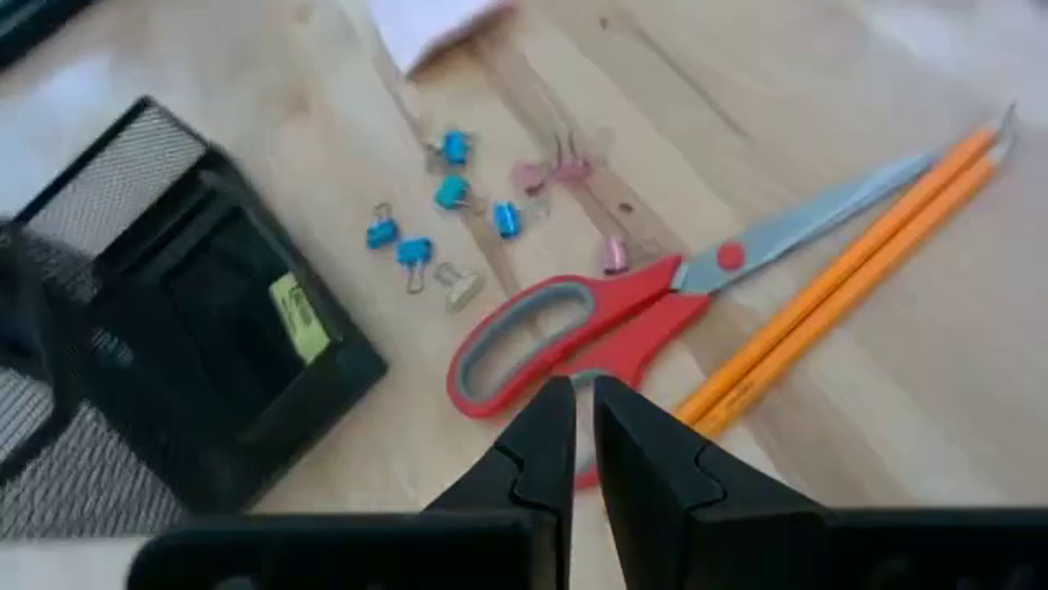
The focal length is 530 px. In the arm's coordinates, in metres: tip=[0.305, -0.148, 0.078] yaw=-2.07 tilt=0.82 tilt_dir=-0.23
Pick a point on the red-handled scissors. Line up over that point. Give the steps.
Red-handled scissors: at (564, 320)
Spot straight below the gripper: (629, 457)
Gap right in the picture ≈ -0.022 m
Gap up in the picture ≈ 0.055 m
Picture right, in the arm's axes = (cos(yaw), sin(yaw)) = (cos(-2.07), sin(-2.07)) = (-0.479, -0.878)
Picture up, in the arm's axes = (-sin(yaw), cos(yaw)) = (0.878, -0.479)
Move = gap right · picture right + gap up · picture up = -0.022 · (-0.479, -0.878) + 0.055 · (0.878, -0.479) = (0.059, -0.007) m
Goal = tip + move = (0.305, -0.148) + (0.059, -0.007) = (0.364, -0.155) m
Length of the move = √(0.059² + (-0.007)²) = 0.059 m
Already lined up (within 0.02 m)? 0.059 ≥ 0.02, so no
